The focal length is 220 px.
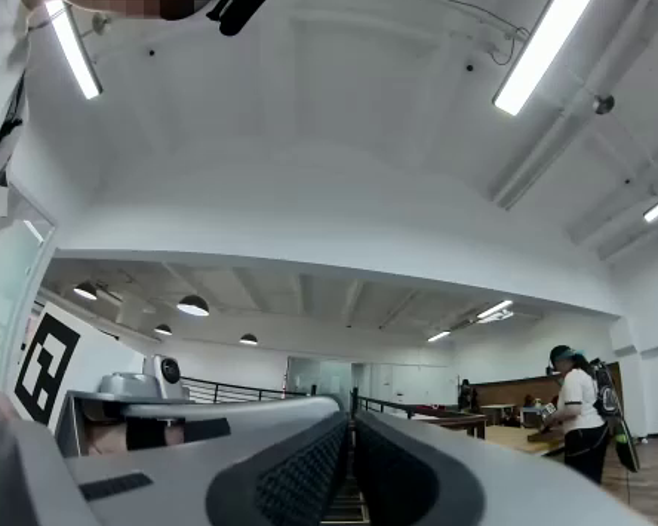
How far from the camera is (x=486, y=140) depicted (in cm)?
205.6

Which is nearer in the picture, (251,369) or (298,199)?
(298,199)

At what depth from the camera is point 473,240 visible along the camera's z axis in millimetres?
2118

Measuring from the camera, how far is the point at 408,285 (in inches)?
77.35

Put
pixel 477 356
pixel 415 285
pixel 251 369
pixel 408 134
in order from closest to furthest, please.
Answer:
pixel 415 285
pixel 408 134
pixel 477 356
pixel 251 369

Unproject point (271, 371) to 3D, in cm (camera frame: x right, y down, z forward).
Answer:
(-188.1, 338.7, 652.7)

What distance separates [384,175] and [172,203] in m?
2.271

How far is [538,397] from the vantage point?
3159mm

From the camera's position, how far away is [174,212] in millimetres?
2058

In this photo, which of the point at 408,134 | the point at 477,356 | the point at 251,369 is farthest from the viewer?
the point at 251,369

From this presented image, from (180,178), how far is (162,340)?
6975 mm

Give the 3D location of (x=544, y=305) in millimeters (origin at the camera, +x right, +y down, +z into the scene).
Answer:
(2535, 400, 1940)

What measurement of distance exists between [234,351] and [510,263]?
7508mm

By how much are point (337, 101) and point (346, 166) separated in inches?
27.17

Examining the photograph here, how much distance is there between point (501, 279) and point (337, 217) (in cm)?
176.2

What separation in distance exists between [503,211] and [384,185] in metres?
1.623

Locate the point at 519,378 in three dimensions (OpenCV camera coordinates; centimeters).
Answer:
(469.6, 267.4, 390.6)

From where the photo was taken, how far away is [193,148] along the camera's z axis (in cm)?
259.0

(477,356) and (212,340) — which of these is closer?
(477,356)

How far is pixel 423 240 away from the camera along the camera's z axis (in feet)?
6.715

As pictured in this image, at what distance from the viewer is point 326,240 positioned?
195.9cm

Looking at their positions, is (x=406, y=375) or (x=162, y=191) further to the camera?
(x=406, y=375)

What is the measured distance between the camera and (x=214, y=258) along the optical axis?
1.903 meters
